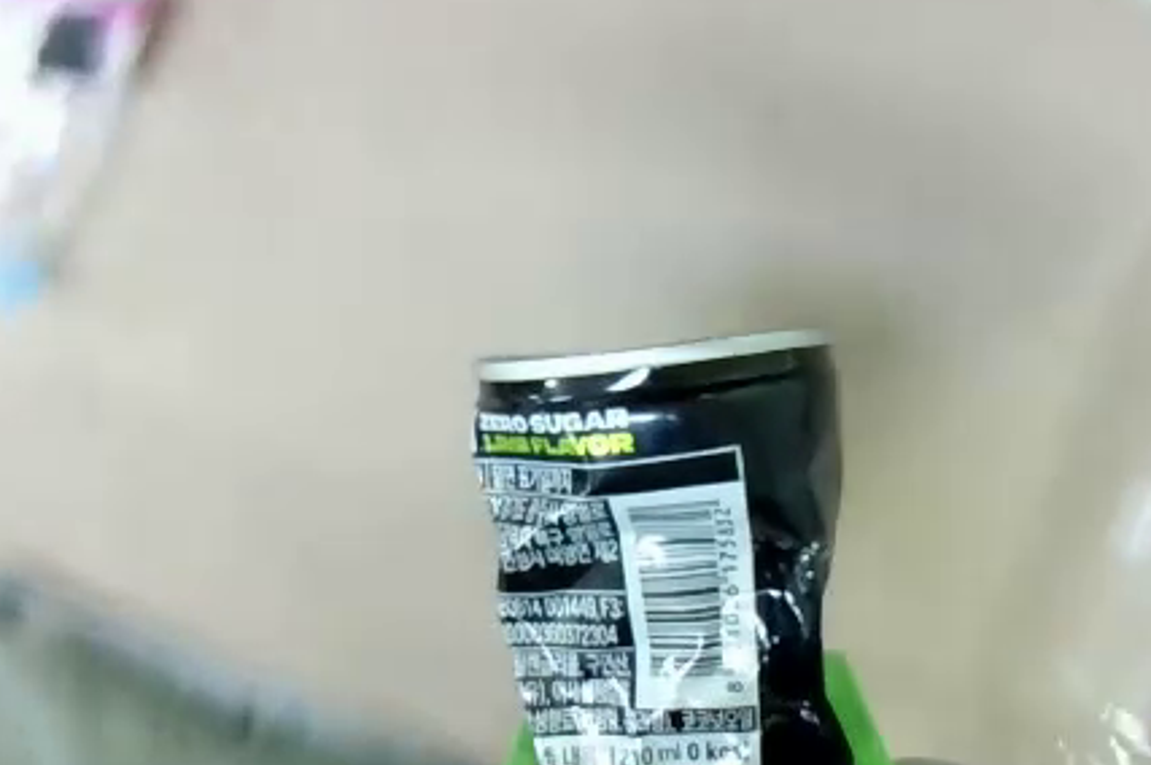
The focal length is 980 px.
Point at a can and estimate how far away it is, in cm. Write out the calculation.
Location: (659, 478)
Edge pixels: (524, 709), (822, 681)
Span in the image = √((822 - 524)² + (709 - 681)²) = 299 px
Actual span ≈ 3.7 cm
Distance = focal length · actual span / span in the image = 980 · 3.7 / 299 = 12.1 cm
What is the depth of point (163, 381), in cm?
29.4
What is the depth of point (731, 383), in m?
0.111
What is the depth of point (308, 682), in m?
0.311
